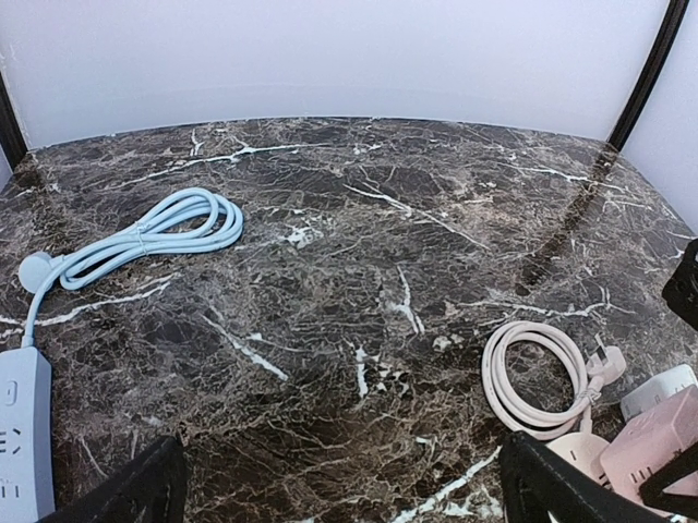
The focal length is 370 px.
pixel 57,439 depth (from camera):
7.6 inches.
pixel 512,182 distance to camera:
18.1 inches.
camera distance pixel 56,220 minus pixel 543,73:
-8.4 inches.
